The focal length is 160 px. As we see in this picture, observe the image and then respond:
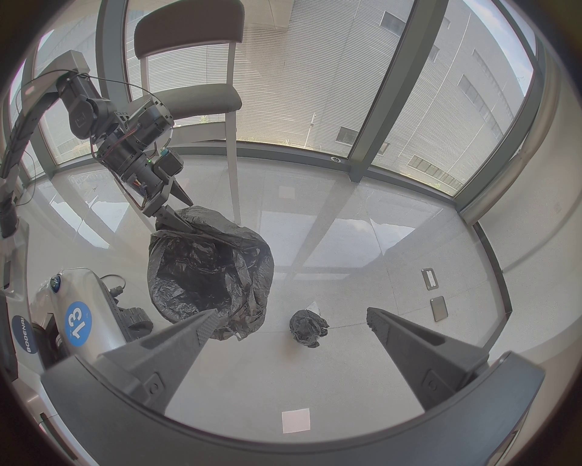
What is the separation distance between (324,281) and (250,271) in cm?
35.6

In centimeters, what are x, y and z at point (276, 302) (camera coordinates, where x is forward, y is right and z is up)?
(47.6, -4.2, -22.3)

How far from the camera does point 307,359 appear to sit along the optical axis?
39.2cm

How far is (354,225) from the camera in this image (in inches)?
28.46

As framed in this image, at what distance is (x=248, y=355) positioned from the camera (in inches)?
14.74

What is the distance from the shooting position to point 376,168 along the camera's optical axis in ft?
3.295

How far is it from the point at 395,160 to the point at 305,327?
123.5 cm

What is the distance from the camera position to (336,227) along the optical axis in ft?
2.270

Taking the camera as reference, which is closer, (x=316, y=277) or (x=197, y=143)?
(x=316, y=277)

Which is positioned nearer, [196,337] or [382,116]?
[196,337]

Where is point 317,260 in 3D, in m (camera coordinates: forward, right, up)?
(0.586, 0.104, -0.103)

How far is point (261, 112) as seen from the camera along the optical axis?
0.728 metres

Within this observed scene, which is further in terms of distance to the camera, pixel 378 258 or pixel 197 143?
pixel 197 143

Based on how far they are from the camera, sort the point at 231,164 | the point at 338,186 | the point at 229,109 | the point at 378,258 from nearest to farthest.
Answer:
the point at 229,109, the point at 231,164, the point at 378,258, the point at 338,186

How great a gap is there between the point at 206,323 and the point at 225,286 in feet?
0.676

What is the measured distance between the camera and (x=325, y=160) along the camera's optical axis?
35.75 inches

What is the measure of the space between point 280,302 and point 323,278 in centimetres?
17.6

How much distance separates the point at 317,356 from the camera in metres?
0.400

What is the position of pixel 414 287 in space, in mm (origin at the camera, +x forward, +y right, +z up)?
(584, 579, -254)

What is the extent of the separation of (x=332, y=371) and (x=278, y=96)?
119.2 cm

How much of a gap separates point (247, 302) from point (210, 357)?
0.309 meters

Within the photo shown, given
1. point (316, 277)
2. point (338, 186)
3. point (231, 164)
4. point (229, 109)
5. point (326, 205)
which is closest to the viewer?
point (229, 109)

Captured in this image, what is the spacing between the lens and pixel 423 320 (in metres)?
0.497
